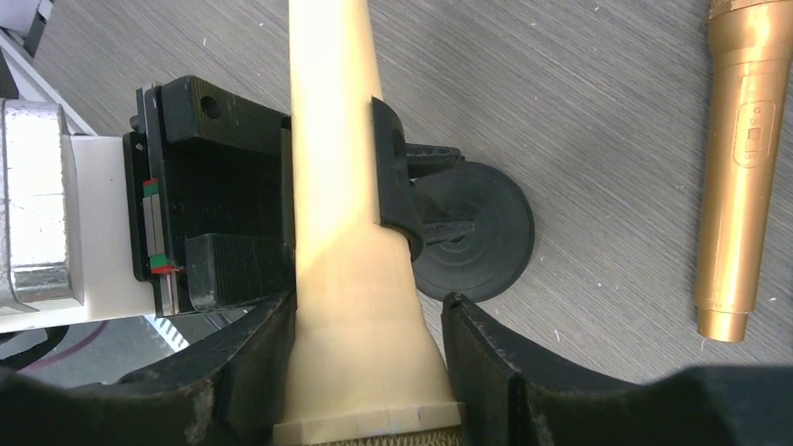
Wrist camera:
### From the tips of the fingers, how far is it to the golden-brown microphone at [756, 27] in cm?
26.9

